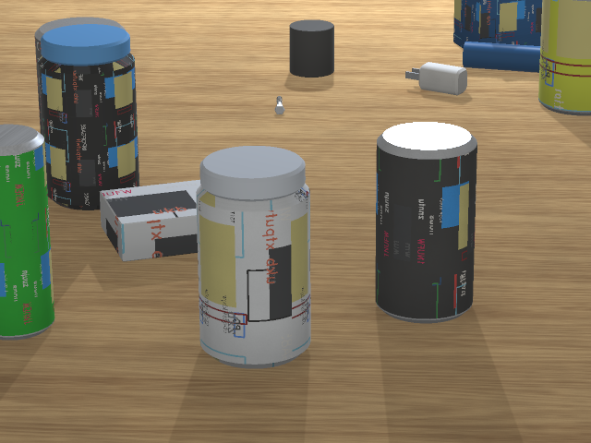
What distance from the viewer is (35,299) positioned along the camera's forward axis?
123.4 centimetres

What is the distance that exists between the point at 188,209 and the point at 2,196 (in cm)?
21.0

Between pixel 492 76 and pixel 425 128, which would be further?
pixel 492 76

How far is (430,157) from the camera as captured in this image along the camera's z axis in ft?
3.99

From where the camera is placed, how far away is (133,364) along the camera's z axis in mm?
1206

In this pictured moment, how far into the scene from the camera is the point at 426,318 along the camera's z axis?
1.26 metres

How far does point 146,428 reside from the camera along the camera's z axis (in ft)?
3.68

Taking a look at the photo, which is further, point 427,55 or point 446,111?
point 427,55

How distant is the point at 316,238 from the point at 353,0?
2.300 feet

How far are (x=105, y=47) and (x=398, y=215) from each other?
1.003 ft

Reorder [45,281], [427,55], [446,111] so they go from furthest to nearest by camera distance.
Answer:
[427,55] → [446,111] → [45,281]

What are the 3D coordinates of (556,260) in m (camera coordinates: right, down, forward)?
(0.187, 0.028, 1.362)

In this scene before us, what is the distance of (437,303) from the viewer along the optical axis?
1.25 m

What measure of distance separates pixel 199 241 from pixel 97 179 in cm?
28.0

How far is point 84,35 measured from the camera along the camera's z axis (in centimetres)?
144.4

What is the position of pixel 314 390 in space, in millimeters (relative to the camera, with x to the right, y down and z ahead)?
(12, 104, 1168)

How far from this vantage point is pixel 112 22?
1560mm
